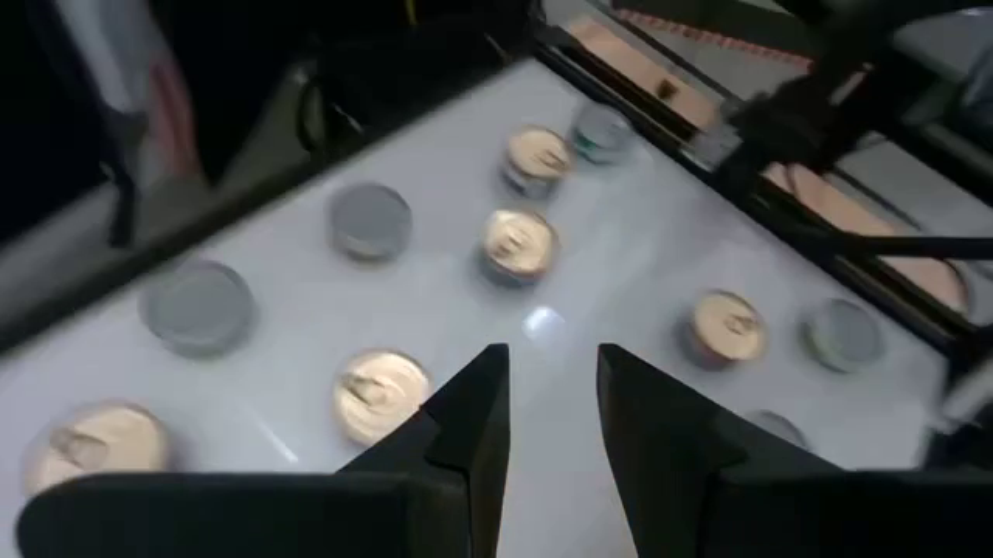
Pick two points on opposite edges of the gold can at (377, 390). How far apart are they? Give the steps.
Physical size: about 7.8 cm
Edge pixels: (341, 419), (414, 361)
Size in the image = sqrt((414 - 341)^2 + (419 - 361)^2) = 93 px
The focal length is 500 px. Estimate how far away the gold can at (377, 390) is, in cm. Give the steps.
Distance = focal length * physical size / size in the image = 500 * 7.8 / 93 = 41.9 cm
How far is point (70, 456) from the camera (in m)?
0.364
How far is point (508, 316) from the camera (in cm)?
55.0
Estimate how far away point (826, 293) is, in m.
0.668
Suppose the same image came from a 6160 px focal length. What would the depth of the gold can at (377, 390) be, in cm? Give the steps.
Distance = focal length * physical size / size in the image = 6160 * 7.8 / 93 = 516.6 cm
